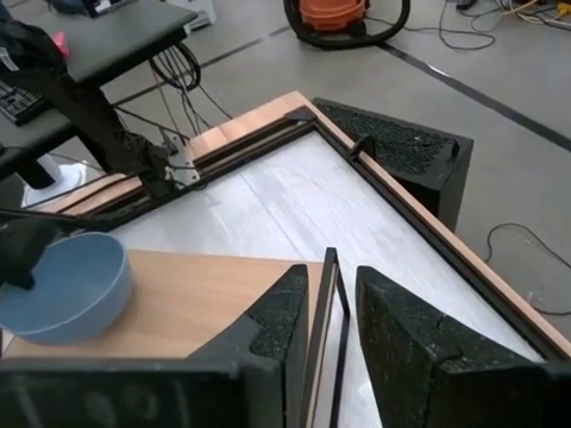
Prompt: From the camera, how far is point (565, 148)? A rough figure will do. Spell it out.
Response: one hundred eighty-four centimetres

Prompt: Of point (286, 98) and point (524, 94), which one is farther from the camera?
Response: point (524, 94)

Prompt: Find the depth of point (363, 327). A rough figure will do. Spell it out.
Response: nine centimetres

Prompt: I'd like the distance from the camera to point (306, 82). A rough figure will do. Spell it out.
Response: two hundred seventy-five centimetres

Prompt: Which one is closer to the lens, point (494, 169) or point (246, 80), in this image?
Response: point (494, 169)

